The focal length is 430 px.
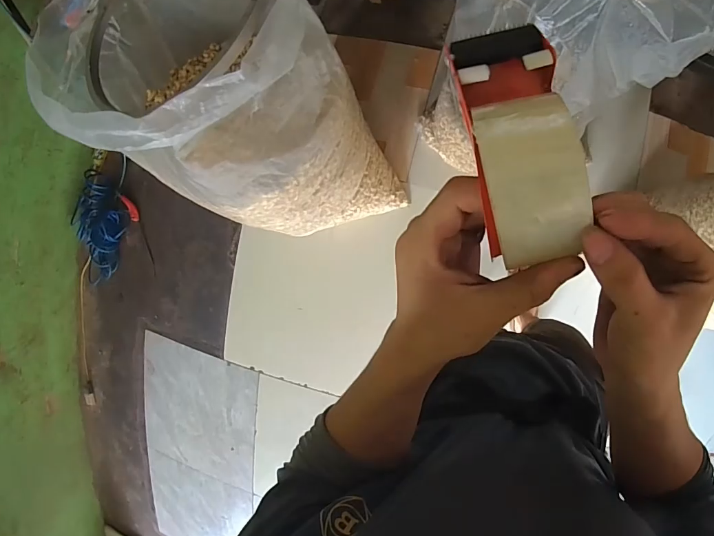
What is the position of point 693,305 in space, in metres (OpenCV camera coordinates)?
(0.178, 0.022, 0.175)

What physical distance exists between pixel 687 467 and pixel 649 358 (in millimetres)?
186

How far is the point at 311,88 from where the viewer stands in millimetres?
708

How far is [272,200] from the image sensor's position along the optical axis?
2.793 ft

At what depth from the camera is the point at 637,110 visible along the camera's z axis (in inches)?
49.48

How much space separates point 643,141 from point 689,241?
150.0 centimetres

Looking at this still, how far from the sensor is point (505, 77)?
227mm

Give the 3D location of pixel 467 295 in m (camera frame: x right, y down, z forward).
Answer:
(0.059, 0.015, 0.225)

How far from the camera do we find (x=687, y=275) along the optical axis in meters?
0.17

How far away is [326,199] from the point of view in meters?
1.09

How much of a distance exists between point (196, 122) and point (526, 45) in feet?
1.21

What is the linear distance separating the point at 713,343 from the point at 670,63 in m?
1.47

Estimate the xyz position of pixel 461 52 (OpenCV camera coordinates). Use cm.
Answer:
(5.6, -12.9, 22.5)

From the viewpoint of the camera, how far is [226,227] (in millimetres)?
1658

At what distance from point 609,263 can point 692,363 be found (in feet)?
5.66

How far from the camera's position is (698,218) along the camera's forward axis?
28.10 inches

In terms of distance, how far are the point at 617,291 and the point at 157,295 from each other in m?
1.99

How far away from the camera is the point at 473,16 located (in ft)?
2.06
